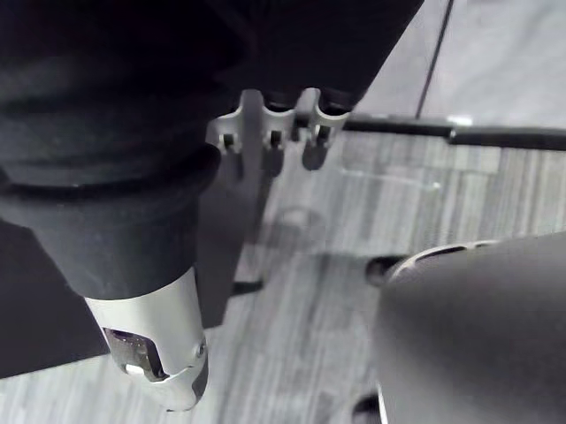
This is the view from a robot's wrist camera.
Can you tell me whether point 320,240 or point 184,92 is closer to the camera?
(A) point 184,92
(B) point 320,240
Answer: (A) point 184,92
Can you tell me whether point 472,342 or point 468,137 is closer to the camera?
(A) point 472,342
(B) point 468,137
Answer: (A) point 472,342
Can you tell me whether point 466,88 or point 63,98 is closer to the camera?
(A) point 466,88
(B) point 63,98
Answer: (B) point 63,98
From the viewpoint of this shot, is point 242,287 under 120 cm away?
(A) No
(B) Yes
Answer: (B) Yes
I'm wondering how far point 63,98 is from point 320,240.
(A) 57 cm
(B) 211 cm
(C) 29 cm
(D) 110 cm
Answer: (A) 57 cm
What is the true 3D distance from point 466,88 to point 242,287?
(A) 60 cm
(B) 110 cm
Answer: (A) 60 cm
